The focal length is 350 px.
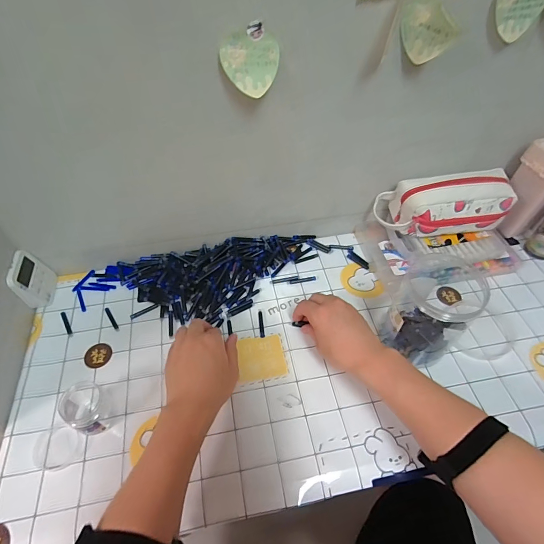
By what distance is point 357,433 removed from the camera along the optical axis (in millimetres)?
463

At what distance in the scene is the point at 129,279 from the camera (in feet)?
2.019

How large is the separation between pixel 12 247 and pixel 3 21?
316mm

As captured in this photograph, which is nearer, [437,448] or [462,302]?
[437,448]

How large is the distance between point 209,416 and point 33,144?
44.9 centimetres

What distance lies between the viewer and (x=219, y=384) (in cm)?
41.1

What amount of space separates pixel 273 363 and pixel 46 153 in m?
0.457

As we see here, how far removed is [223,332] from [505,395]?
0.425 m

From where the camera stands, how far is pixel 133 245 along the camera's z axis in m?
0.639

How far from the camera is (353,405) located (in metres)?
0.486

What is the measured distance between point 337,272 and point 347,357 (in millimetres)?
223

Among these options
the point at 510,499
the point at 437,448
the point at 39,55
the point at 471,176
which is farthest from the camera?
the point at 471,176

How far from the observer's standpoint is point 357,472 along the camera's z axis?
43.9cm

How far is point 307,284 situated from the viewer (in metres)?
0.619

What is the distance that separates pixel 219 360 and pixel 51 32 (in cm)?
44.6

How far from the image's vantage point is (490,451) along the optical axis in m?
0.339

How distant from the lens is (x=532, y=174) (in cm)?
60.0

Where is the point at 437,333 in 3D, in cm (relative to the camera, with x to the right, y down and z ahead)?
(25.4, 9.4, 53.0)

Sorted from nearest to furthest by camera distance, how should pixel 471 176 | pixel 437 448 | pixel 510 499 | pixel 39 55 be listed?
pixel 510 499 < pixel 437 448 < pixel 39 55 < pixel 471 176

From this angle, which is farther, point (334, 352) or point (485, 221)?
point (485, 221)

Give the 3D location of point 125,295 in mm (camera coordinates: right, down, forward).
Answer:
(-253, 41, 599)

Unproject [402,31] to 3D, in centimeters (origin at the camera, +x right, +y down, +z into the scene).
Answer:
(16.3, -29.8, 43.0)

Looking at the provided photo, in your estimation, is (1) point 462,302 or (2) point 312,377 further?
(1) point 462,302
